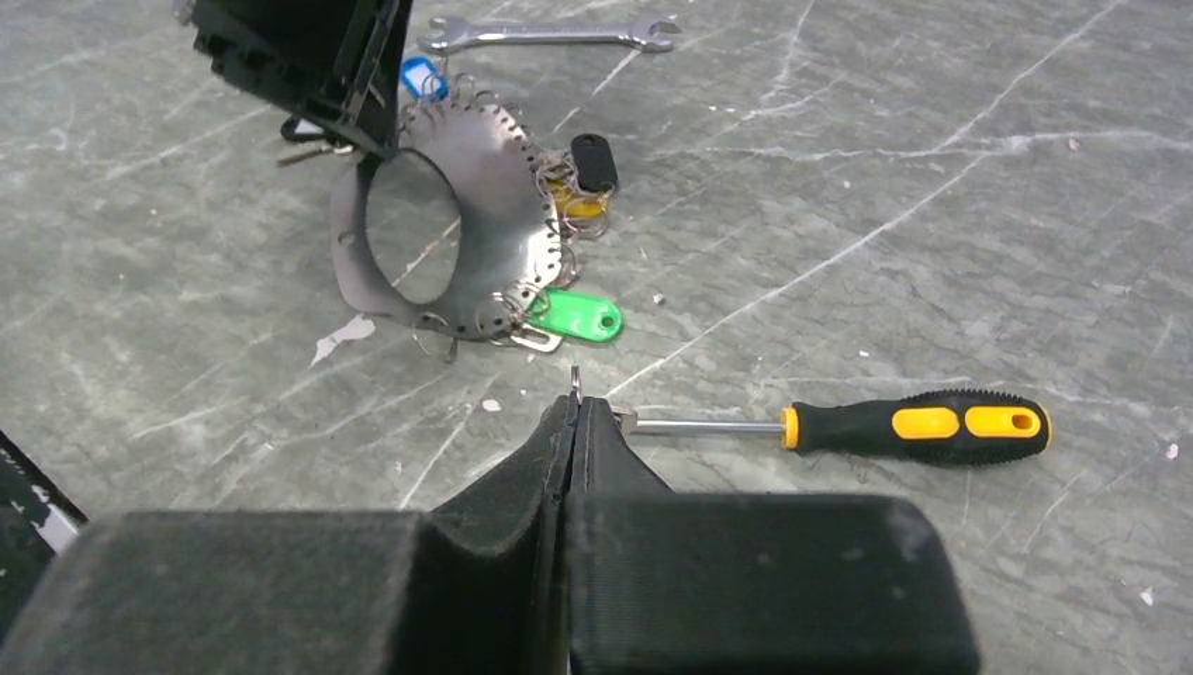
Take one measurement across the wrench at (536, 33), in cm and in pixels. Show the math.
True size ≈ 17.4 cm
Edges: (424, 35), (680, 32)
Apparent size = √((680 - 424)² + (35 - 32)²) = 256 px
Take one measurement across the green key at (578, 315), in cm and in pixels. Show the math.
True size ≈ 4.3 cm
Edges: (532, 305), (620, 325)
Apparent size = √((620 - 532)² + (325 - 305)²) = 90 px
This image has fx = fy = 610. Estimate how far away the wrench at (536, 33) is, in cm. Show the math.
Distance from the camera = focal length · true size / apparent size = 610 · 17.4 / 256 = 41.5 cm
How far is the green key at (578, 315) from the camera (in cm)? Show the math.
Distance from the camera = focal length · true size / apparent size = 610 · 4.3 / 90 = 29.1 cm
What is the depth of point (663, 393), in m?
0.274
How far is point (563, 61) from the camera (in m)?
0.397
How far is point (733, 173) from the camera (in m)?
0.342
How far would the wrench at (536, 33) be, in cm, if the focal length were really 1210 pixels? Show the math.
Distance from the camera = focal length · true size / apparent size = 1210 · 17.4 / 256 = 82.2 cm
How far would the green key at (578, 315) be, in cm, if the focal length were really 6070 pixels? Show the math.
Distance from the camera = focal length · true size / apparent size = 6070 · 4.3 / 90 = 290.0 cm
